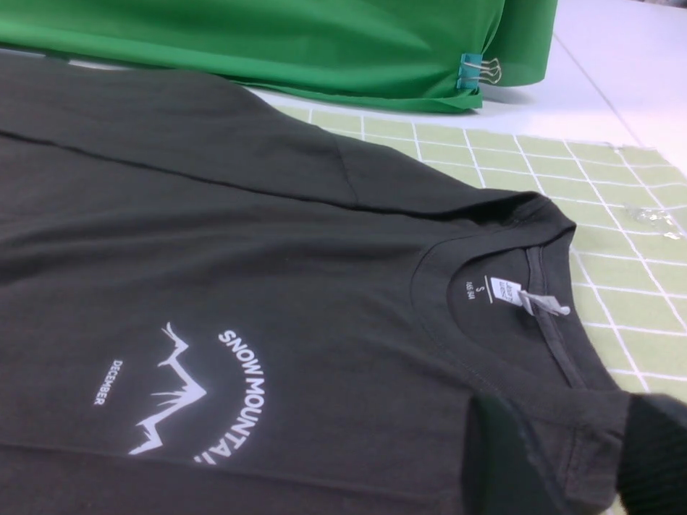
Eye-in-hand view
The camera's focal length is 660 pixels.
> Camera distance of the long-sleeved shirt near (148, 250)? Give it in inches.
I'd say 15.6in.
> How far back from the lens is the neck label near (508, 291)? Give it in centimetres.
I'd estimate 41.1cm.
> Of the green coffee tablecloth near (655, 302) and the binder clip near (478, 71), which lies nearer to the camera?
Should be the green coffee tablecloth.
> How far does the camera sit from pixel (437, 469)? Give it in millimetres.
Depth: 291mm.
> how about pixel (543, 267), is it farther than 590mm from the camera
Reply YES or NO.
NO
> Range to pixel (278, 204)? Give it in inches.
Maybe 18.2in.
